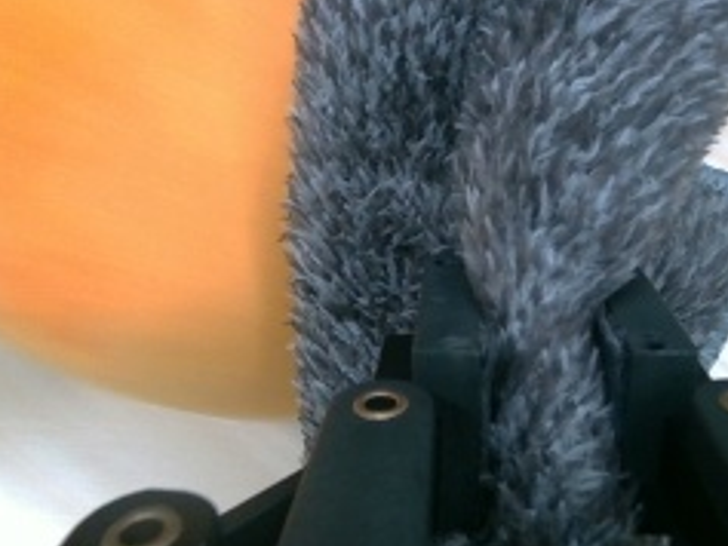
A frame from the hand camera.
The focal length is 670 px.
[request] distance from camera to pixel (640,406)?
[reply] roughly 2.9 inches
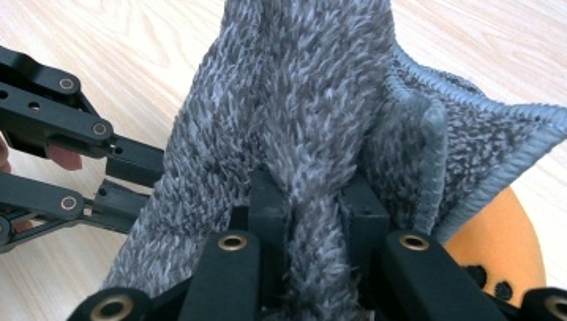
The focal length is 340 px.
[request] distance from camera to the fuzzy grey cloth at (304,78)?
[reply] roughly 3.3 inches
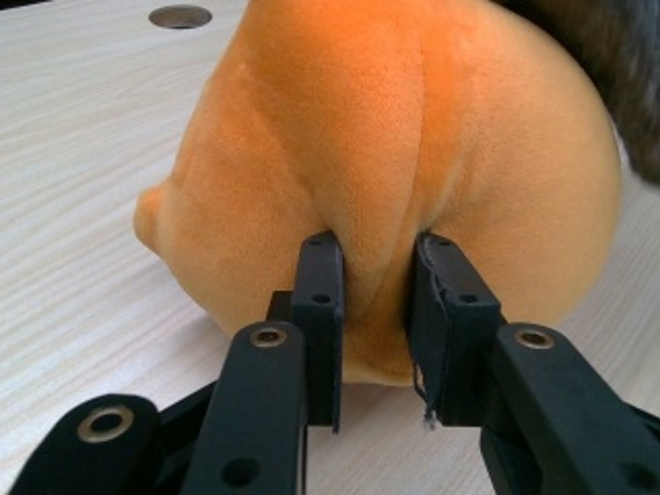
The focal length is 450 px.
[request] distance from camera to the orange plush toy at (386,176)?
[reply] roughly 3.5 inches
